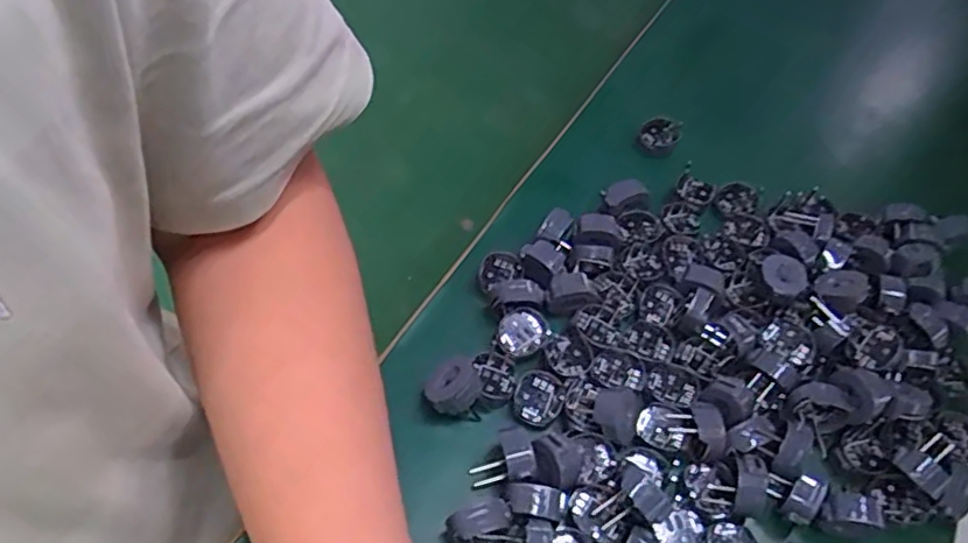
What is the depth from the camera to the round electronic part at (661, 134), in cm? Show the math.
Opposite edges: (636, 136), (680, 136)
Physical size parallel to the image plane ~ 3.1 cm
Size in pixels = 680 - 636 = 44 px
Focal length ~ 720 px
Distance = focal length * physical size / size in pixels = 720 * 3.1 / 44 = 50.7 cm
